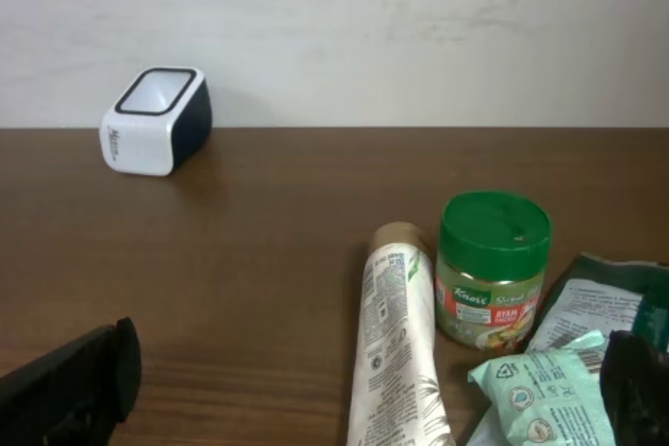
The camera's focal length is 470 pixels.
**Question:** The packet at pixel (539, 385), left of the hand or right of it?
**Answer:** right

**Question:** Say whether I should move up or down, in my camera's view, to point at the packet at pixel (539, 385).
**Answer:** down

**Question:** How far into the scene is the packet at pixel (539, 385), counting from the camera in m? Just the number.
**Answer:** 0.231

